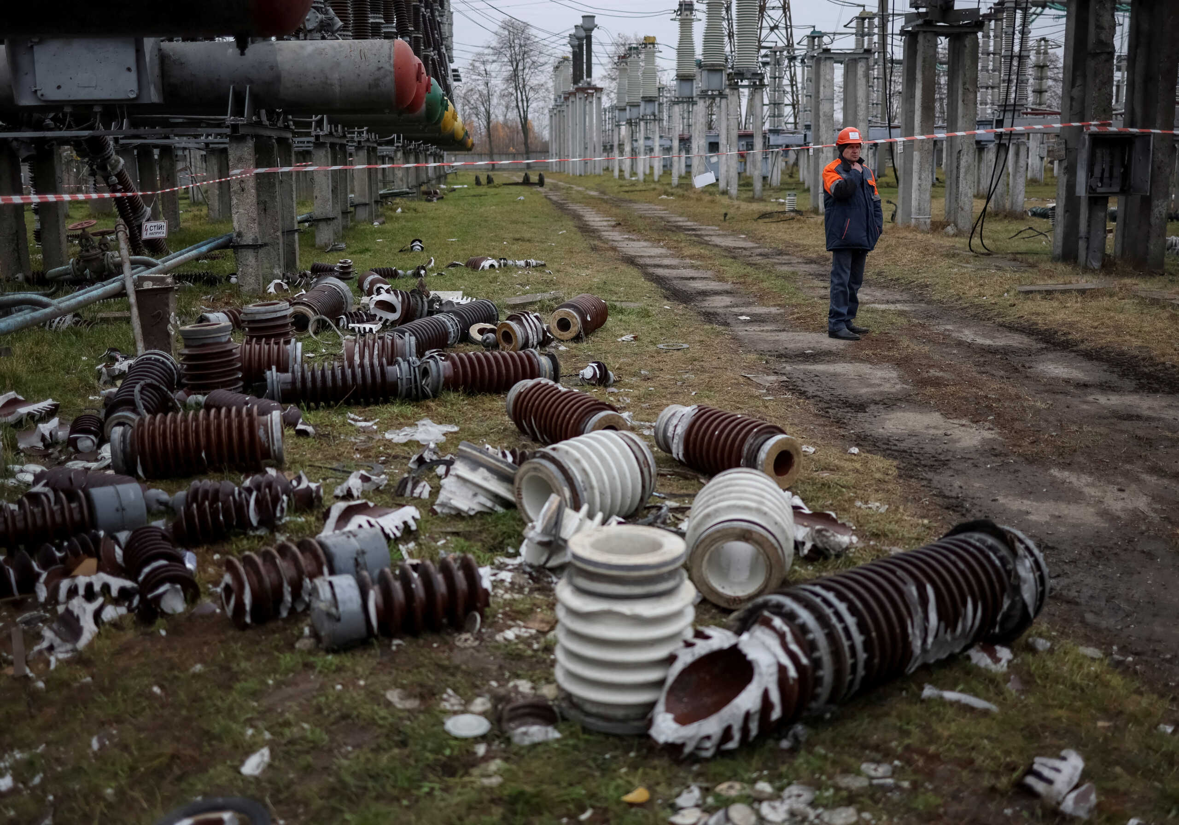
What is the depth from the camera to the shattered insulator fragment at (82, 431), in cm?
640.6
